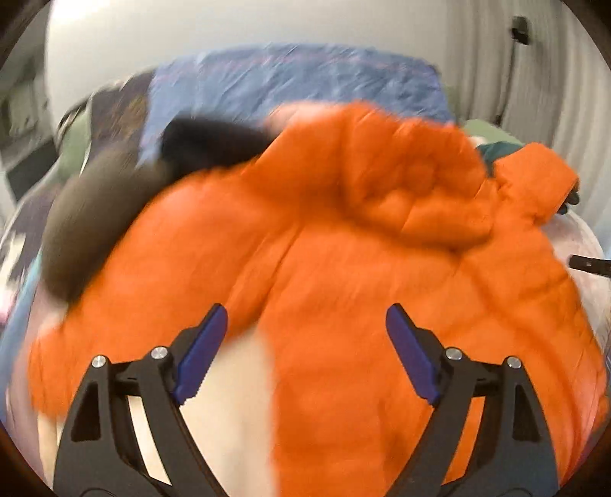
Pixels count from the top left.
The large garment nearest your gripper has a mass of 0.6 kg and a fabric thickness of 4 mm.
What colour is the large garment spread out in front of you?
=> The large garment in front of me is bright orange.
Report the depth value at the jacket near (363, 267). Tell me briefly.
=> About 20.9 centimeters from the camera.
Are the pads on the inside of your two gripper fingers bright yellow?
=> No, the pads on the inside of my gripper fingers are a bluish purple, not yellow.
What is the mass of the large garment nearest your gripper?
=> The large garment nearest my gripper has a mass of 0.6 kg.
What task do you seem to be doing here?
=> I seem to be handling or sorting a pile of clothes and cloths, with a large garment spread out in front of me.
